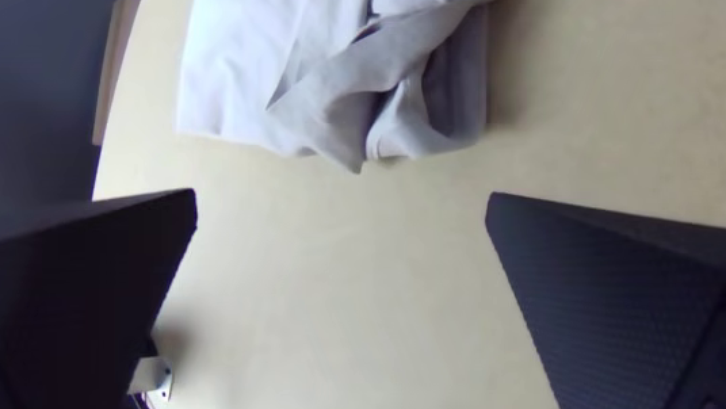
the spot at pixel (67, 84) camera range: 136.4 centimetres
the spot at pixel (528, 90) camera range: 24.1 centimetres
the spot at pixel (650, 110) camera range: 20.0 centimetres
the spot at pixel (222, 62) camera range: 41.3 centimetres
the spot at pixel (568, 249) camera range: 7.8 centimetres
